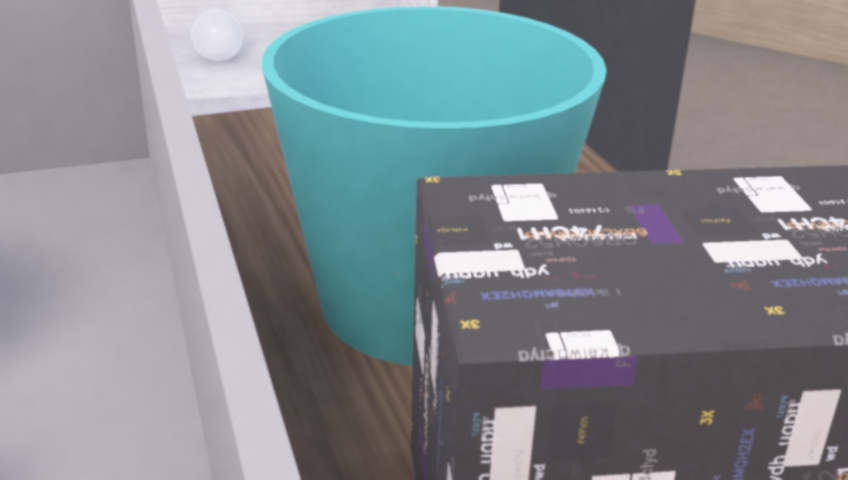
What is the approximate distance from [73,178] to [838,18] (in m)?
3.080

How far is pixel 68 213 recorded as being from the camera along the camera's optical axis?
0.331 metres

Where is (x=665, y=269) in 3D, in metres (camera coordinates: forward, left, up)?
(0.173, -0.042, -0.005)

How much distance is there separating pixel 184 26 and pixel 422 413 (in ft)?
4.248

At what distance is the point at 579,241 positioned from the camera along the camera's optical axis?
0.181 metres

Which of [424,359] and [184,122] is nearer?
[424,359]

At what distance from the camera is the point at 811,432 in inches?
6.53

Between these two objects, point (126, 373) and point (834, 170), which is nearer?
point (834, 170)

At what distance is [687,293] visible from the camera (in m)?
0.167

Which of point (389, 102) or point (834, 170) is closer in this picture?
point (834, 170)

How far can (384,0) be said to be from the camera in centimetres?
145.3

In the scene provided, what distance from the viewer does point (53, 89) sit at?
0.345 metres

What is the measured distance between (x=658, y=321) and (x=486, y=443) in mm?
34

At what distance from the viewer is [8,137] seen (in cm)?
34.9

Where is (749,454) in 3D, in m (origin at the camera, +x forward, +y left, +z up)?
(0.167, -0.055, -0.036)

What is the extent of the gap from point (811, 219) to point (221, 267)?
11.2cm

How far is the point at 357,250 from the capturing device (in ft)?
0.814
